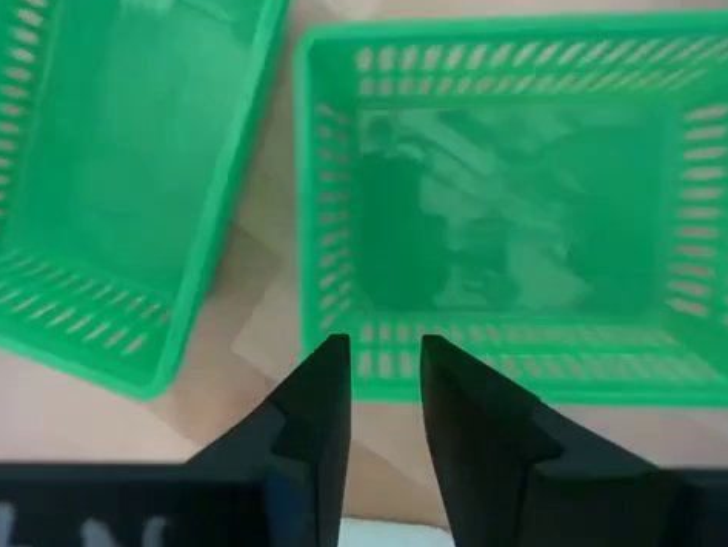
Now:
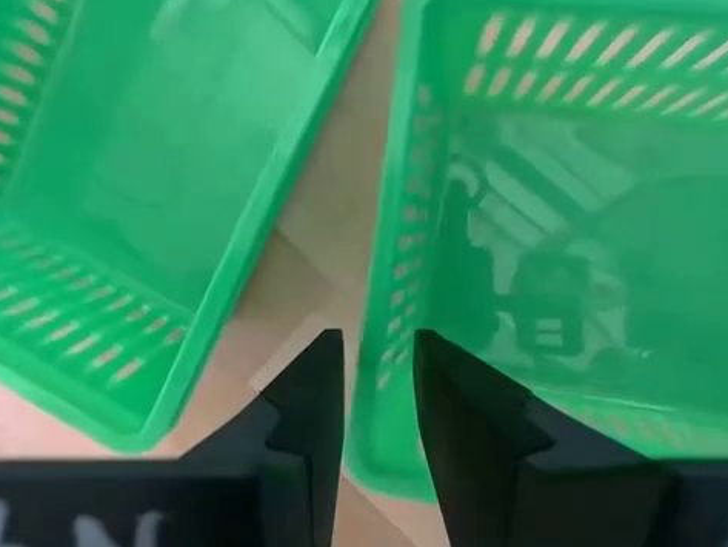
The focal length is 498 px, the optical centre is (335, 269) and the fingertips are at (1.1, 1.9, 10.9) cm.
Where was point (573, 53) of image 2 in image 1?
[442, 63]
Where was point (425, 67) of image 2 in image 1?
[317, 90]
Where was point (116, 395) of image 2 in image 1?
[129, 361]
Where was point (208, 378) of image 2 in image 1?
[195, 342]
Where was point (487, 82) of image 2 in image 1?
[376, 87]
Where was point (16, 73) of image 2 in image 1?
[4, 127]
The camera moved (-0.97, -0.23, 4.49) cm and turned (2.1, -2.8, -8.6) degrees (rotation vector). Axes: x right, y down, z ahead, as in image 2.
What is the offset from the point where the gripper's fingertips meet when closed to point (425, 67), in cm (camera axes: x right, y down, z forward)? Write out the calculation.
In image 1: (317, 90)
Lens distortion: small
Without the rotation = (317, 90) rotated by (-2.1, 2.8, 8.6) degrees = (367, 111)
Parallax in x = 367 - 425 = -58 px
Pixels from centre = 367 - 335 = 32 px
Depth = (focal length * move right - pixels from centre * move ahead) / parallax = (498 * (-0.97) - 32 * 4.49) / (-58) = (-483.06 - 143.68) / (-58) = -626.74 / (-58) = 10.8 cm
Right of the camera = (x - centre x) * depth / focal length = (425 - 335) * 10.8 / 498 = 2.0 cm
Down from the camera = (y - centre y) * depth / focal length = (67 - 269) * 10.8 / 498 = -4.4 cm
Offset = (right, down, depth) - fingertips = (2.0, -4.4, 10.8) - (1.1, 1.9, 10.9) = (0.9, -6.3, -0.1) cm
Would the fingertips close on that exact spot? no
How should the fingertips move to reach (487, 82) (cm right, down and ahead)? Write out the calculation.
In image 1: (376, 87)
Lens distortion: small
Without the rotation = (376, 87) rotated by (-2.1, 2.8, 8.6) degrees = (425, 116)
Parallax in x = 425 - 487 = -62 px
Pixels from centre = 425 - 335 = 90 px
Depth = (focal length * move right - pixels from centre * move ahead) / parallax = (498 * (-0.97) - 90 * 4.49) / (-62) = (-483.06 - 404.1) / (-62) = -887.16 / (-62) = 14.3 cm
Right of the camera = (x - centre x) * depth / focal length = (487 - 335) * 14.3 / 498 = 4.4 cm
Down from the camera = (y - centre y) * depth / focal length = (82 - 269) * 14.3 / 498 = -5.4 cm
Offset = (right, down, depth) - fingertips = (4.4, -5.4, 14.3) - (1.1, 1.9, 10.9) = (3.3, -7.3, 3.4) cm
Would the fingertips close on that exact spot? no
